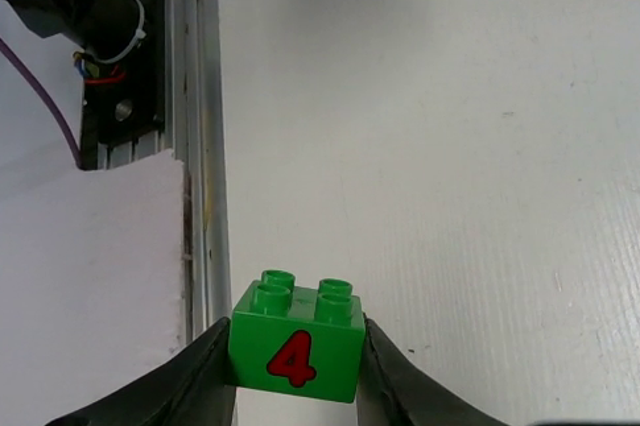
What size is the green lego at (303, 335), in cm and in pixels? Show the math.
Real size ~ 3.1 cm
Edges: (232, 324), (361, 344)
Apparent size = sqrt((361 - 232)**2 + (344 - 324)**2) = 131 px
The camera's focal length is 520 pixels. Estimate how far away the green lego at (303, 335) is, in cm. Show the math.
Distance from the camera = focal length * real size / apparent size = 520 * 3.1 / 131 = 12.3 cm
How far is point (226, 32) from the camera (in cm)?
42.6
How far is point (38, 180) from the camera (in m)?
0.50
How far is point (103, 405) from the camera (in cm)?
8.5
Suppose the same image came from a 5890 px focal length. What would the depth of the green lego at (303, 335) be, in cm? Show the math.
Distance from the camera = focal length * real size / apparent size = 5890 * 3.1 / 131 = 139.4 cm
